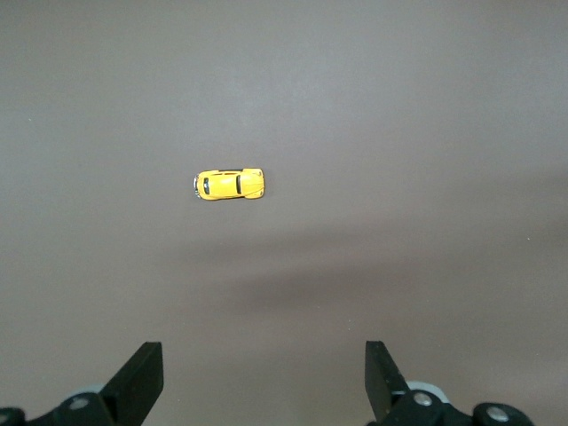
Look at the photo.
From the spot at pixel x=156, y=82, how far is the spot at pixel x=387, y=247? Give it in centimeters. 45.9 centimeters or so.
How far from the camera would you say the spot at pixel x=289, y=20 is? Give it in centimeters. I'd estimate 52.3 centimeters.
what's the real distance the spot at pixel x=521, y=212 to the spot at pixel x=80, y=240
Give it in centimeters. I'd say 74.8 centimeters.
